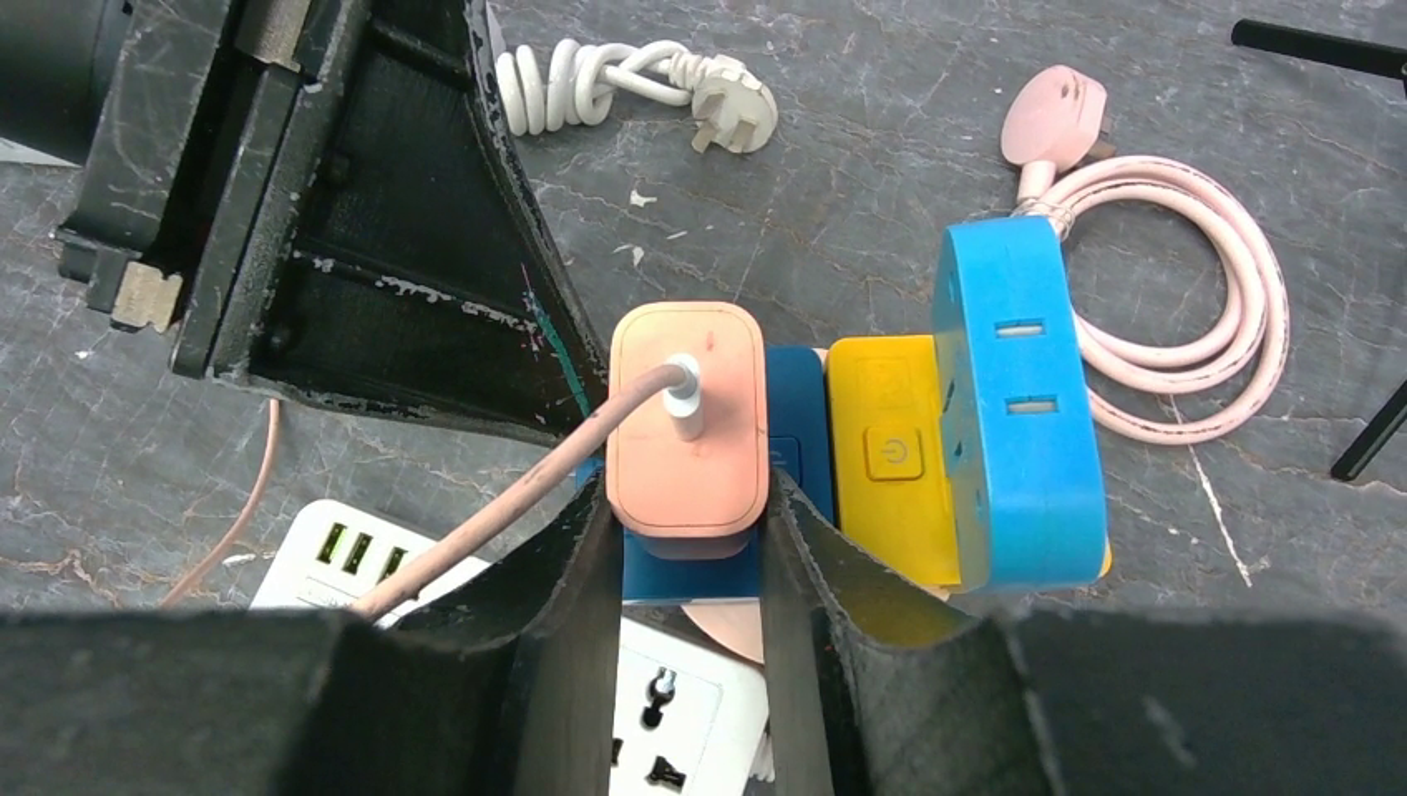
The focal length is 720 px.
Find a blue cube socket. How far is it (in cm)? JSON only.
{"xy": [1017, 423], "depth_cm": 12.1}
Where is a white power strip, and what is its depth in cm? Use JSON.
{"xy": [339, 551], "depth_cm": 22.2}
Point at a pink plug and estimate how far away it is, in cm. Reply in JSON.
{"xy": [1052, 128], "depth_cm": 25.8}
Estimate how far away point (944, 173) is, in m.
0.285
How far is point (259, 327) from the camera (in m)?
0.115
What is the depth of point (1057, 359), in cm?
12.2
